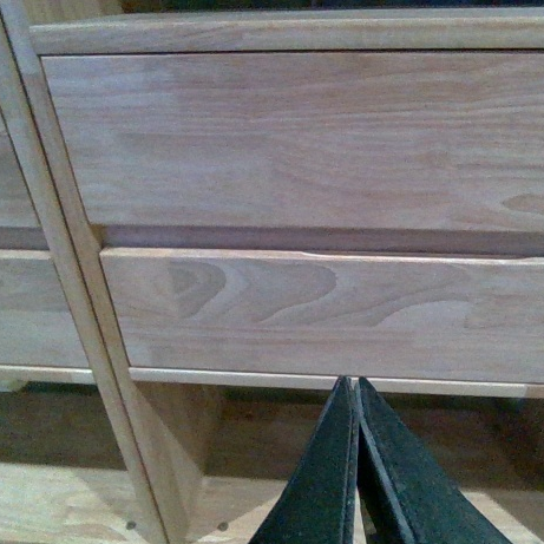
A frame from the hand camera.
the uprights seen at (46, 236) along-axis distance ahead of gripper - 29.1 cm.
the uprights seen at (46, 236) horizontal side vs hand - Left.
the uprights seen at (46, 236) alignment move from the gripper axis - 23.4 cm left, 9.2 cm down.
